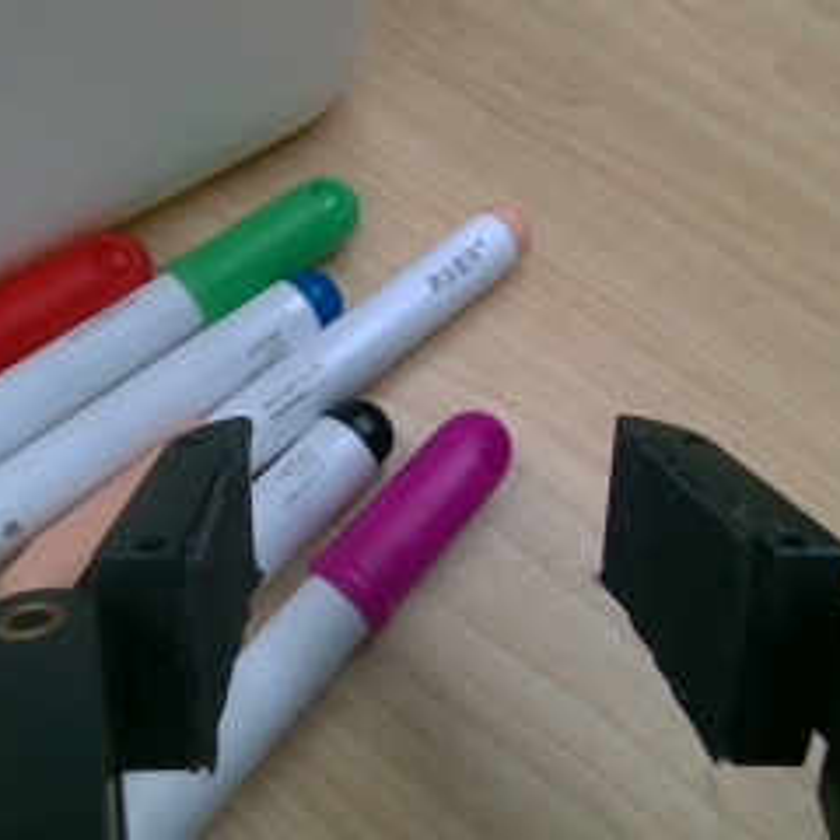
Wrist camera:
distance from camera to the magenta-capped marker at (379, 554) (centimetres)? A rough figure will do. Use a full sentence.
Along the camera's viewing axis, the magenta-capped marker at (379, 554) is 13 centimetres out.

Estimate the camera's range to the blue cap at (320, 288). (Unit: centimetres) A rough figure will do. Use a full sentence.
In this image, the depth of the blue cap at (320, 288) is roughly 16 centimetres.

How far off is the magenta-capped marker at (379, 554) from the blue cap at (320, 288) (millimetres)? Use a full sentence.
Measured point to point, the blue cap at (320, 288) and the magenta-capped marker at (379, 554) are 59 millimetres apart.

